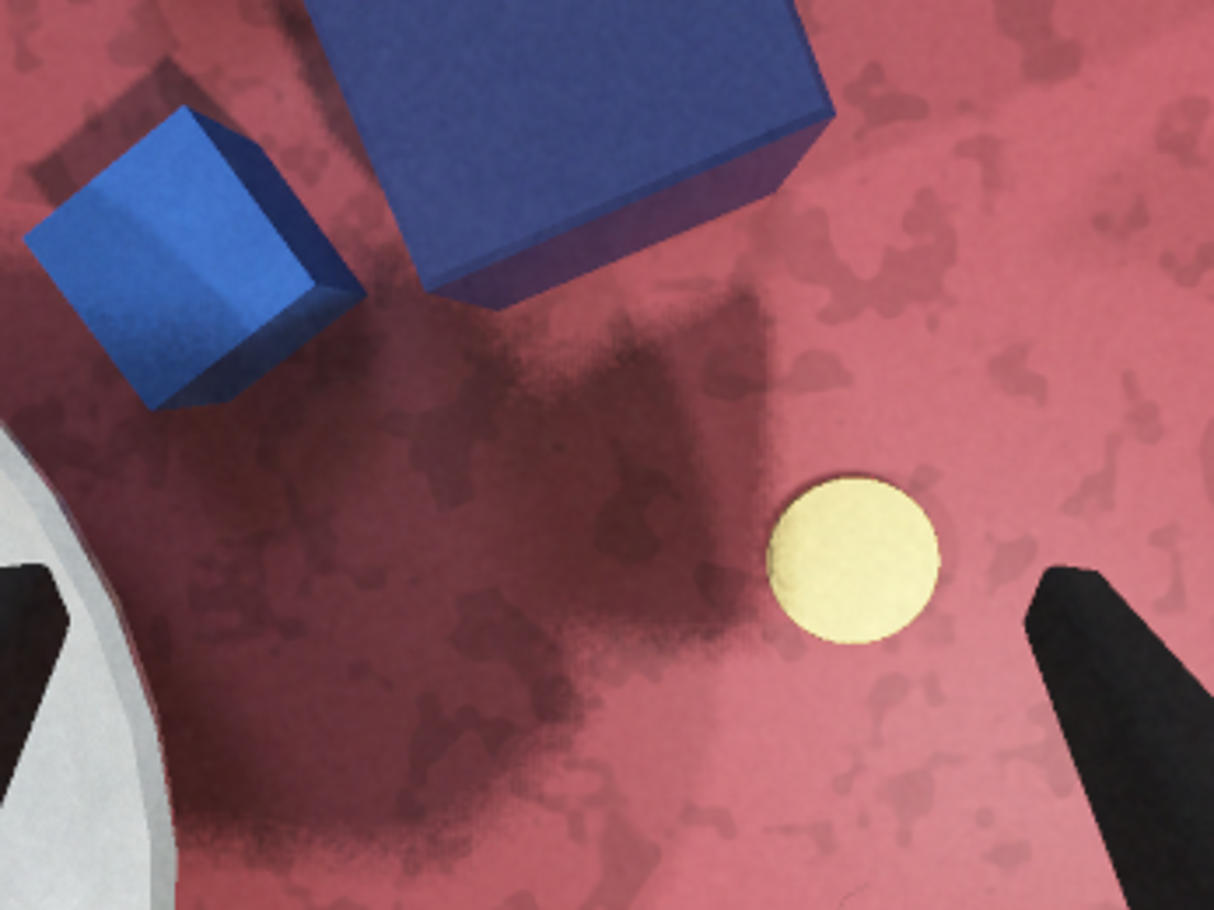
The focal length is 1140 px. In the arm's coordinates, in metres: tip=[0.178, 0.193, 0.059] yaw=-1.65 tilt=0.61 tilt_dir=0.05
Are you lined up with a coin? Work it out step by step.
Coin: at (851, 558)
Spot straight below the gripper: (587, 502)
Gap right in the image ≈ 0.038 m
Gap up in the image ≈ -0.008 m
Image right, in the arm's axes = (cos(yaw), sin(yaw)) = (cos(-1.65), sin(-1.65)) = (-0.079, -0.997)
Image up, in the arm's axes = (-sin(yaw), cos(yaw)) = (0.997, -0.079)
Move = gap right × image right + gap up × image up = 0.038 × (-0.079, -0.997) + (-0.008) × (0.997, -0.079) = (-0.011, -0.037) m
Goal = tip + move = (0.178, 0.193) + (-0.011, -0.037) = (0.167, 0.156) m
Length of the move = √((-0.011)² + (-0.037)²) = 0.039 m
Lined up (within 0.02 m)? 0.039 ≥ 0.02, so no
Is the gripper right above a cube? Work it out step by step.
Cube: at (194, 264)
Spot straight below the gripper: (587, 502)
Gap right in the image ≈ -0.047 m
Gap up in the image ≈ 0.031 m
Image right, in the arm's axes = (cos(yaw), sin(yaw)) = (cos(-1.65), sin(-1.65)) = (-0.079, -0.997)
Image up, in the arm's axes = (-sin(yaw), cos(yaw)) = (0.997, -0.079)
Move = gap right × image right + gap up × image up = -0.047 × (-0.079, -0.997) + 0.031 × (0.997, -0.079) = (0.035, 0.044) m
Goal = tip + move = (0.178, 0.193) + (0.035, 0.044) = (0.213, 0.237) m
Length of the move = √(0.035² + 0.044²) = 0.056 m
Lined up (within 0.02 m)? 0.056 ≥ 0.02, so no
